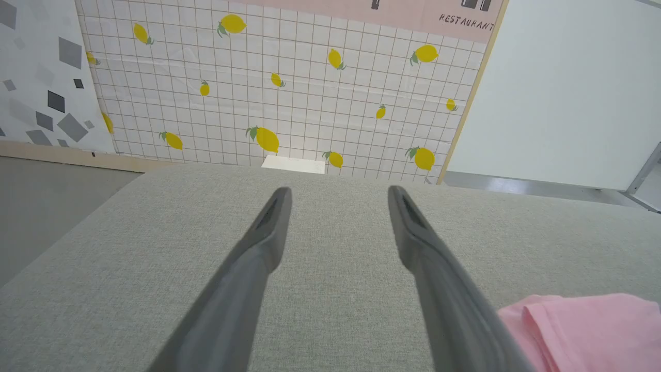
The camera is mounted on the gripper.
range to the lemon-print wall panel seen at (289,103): 849 millimeters
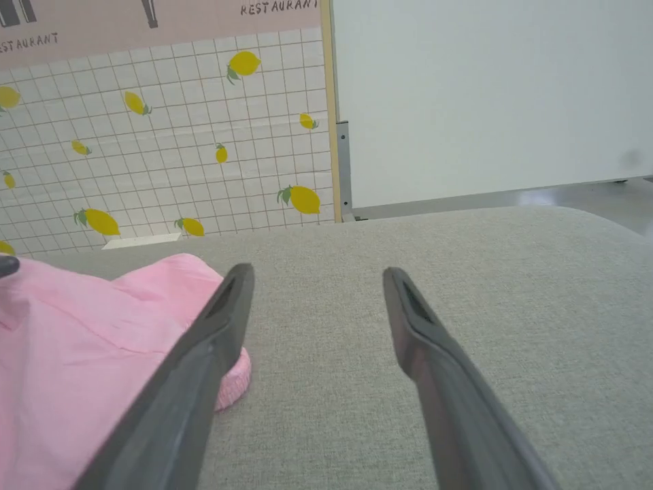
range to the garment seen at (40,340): 164 millimeters
